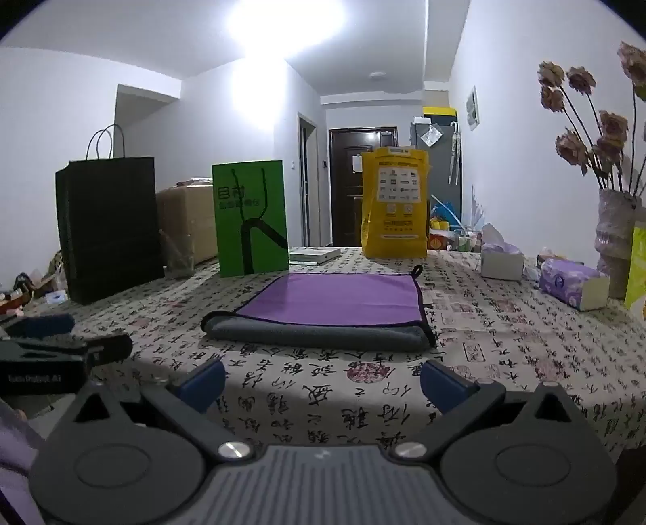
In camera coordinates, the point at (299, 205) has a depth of 3.84 m.
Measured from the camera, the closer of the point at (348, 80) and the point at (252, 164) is the point at (252, 164).
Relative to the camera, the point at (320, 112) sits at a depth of 4.43 m.
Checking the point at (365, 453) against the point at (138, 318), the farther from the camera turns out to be the point at (138, 318).
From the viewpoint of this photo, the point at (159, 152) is 3.18 m away.
